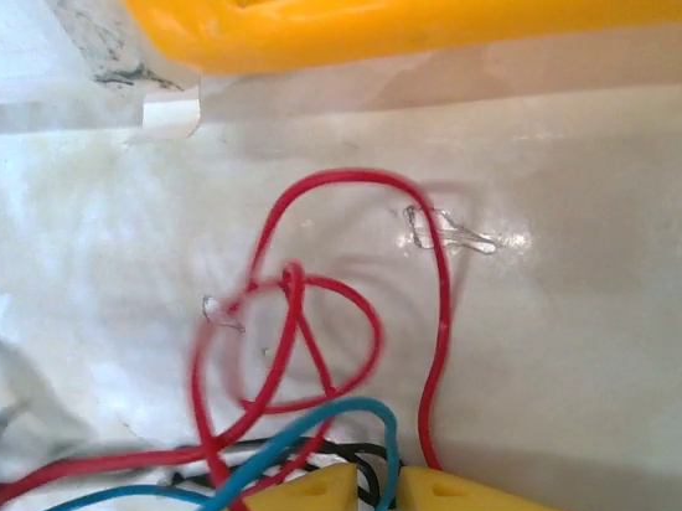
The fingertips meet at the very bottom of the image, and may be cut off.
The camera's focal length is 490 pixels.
the glossy yellow plastic bin at 215,36 L-R distance from jaws ... Left: 2.1 cm.
